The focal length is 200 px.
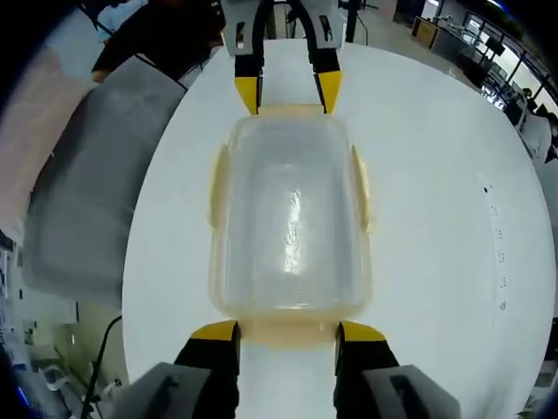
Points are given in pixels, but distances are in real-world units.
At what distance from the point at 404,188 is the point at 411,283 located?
120mm

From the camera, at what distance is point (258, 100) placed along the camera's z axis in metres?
0.17

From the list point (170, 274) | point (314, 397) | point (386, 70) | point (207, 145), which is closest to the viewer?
point (314, 397)

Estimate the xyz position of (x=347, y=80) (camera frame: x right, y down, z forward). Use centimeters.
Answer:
(12.9, -25.9, 31.5)

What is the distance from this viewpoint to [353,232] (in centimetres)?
19.6

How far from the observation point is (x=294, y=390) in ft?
0.47

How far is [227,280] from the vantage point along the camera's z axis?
0.18 metres

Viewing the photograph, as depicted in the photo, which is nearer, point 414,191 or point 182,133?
point 414,191

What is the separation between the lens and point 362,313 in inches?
6.69

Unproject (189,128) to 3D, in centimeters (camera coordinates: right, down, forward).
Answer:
(-15.0, -13.9, 29.0)

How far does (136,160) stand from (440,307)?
640mm

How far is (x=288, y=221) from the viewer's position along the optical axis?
205 mm

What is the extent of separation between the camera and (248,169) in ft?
0.75

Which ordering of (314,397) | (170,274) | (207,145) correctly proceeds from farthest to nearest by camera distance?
(207,145), (170,274), (314,397)

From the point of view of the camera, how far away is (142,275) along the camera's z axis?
7.98 inches

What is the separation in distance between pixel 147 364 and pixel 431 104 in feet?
2.23

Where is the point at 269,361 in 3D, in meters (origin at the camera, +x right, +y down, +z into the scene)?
(-0.012, 0.154, 0.160)

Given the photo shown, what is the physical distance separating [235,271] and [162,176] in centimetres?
18.7

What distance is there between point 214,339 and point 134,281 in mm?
199

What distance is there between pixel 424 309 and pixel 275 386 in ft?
0.62

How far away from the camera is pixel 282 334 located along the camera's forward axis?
4.37 inches

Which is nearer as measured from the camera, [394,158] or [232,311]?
[232,311]
